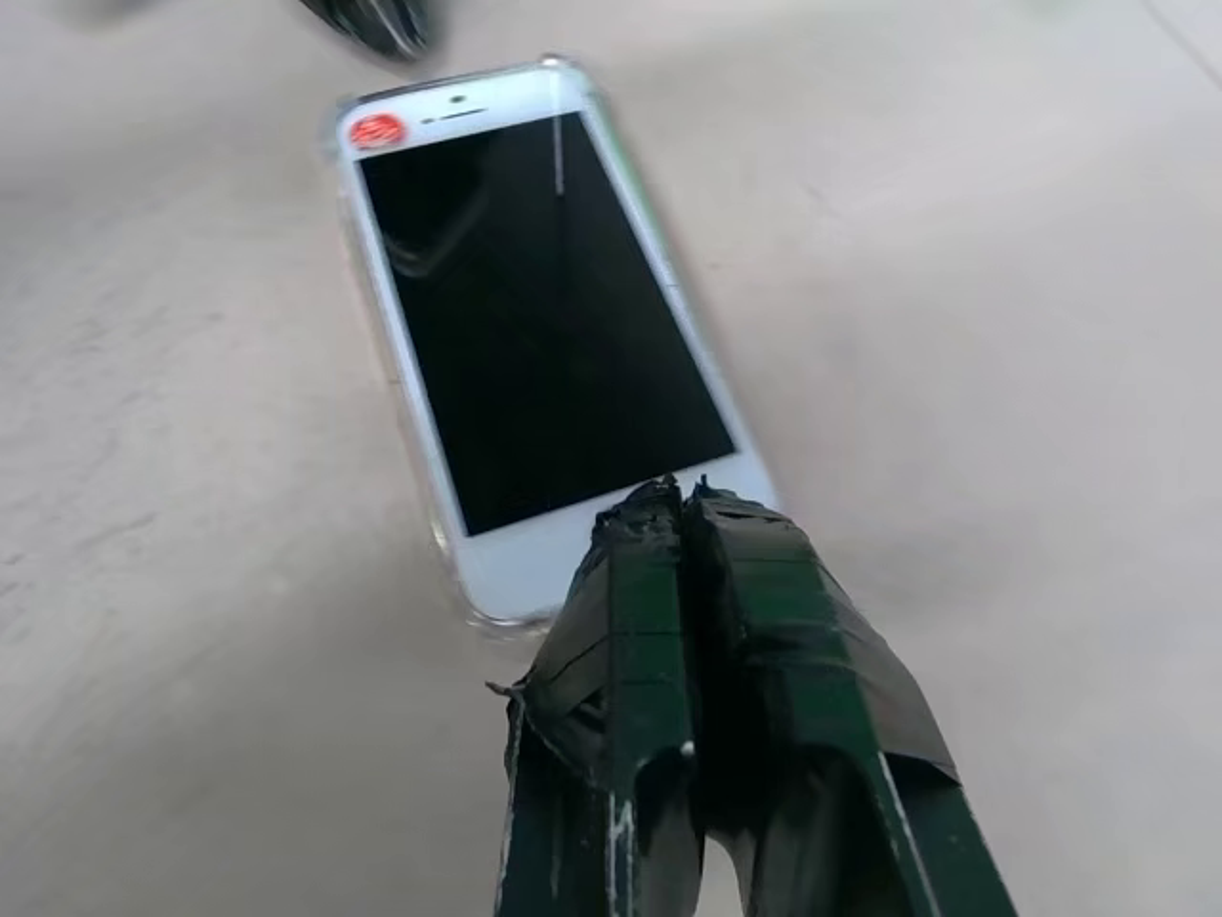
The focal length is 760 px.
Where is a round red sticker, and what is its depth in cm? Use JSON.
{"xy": [375, 132], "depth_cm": 16.3}
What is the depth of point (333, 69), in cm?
17.0
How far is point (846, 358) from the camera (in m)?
0.152
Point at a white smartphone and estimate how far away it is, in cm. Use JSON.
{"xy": [485, 148], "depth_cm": 16.3}
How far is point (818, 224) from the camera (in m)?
0.164
